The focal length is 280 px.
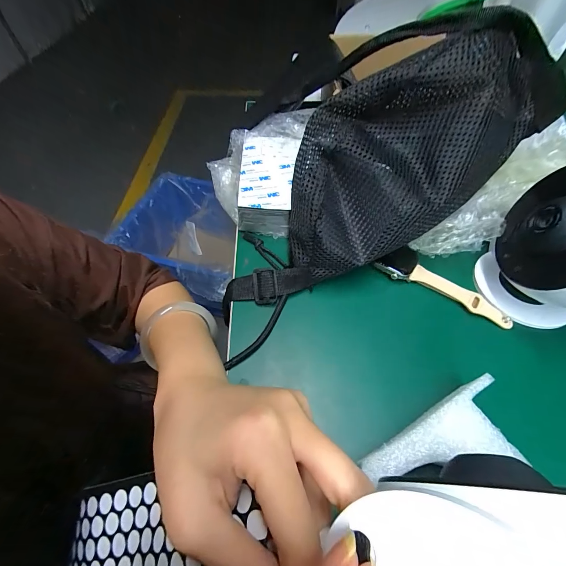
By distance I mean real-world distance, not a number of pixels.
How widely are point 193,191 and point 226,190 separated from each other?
0.896 meters

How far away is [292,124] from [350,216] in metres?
0.166

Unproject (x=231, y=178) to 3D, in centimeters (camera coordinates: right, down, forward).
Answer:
(-5.9, -12.0, 32.4)

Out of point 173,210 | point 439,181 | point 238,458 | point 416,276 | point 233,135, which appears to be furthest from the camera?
point 173,210

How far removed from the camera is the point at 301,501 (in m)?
0.100

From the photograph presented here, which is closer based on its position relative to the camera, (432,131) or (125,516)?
(125,516)

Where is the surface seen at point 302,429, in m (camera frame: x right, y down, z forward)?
(0.008, 0.058, 0.113)

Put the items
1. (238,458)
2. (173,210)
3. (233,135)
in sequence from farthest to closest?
1. (173,210)
2. (233,135)
3. (238,458)

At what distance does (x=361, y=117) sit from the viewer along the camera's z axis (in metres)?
0.230

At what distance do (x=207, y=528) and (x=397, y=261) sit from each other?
0.864 ft

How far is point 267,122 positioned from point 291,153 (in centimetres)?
5.4

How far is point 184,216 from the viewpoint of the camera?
107.0cm

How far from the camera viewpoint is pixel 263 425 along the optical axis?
10.4 centimetres

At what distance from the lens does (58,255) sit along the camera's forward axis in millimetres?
211

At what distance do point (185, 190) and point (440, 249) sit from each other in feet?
3.527

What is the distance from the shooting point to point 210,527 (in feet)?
0.337

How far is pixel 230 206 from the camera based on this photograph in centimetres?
31.6

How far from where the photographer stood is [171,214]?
1.053 meters

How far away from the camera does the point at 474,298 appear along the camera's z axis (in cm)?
25.5

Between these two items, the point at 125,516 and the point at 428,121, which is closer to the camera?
the point at 125,516

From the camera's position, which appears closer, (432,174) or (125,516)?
(125,516)

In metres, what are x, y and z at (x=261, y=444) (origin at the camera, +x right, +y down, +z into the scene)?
(-0.008, 0.058, 0.101)

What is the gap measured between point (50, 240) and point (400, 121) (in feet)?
0.926
